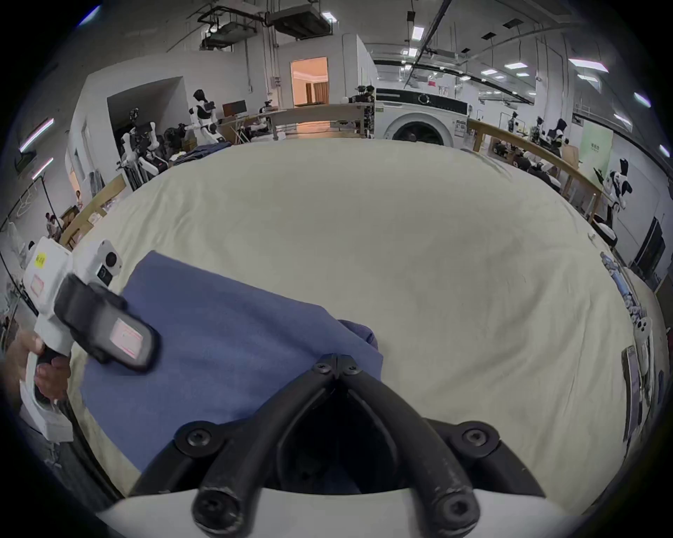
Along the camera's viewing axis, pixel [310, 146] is 0.600 m out.
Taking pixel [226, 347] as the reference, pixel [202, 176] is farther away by 0.293 m.
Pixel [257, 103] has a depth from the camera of 3.991 m.
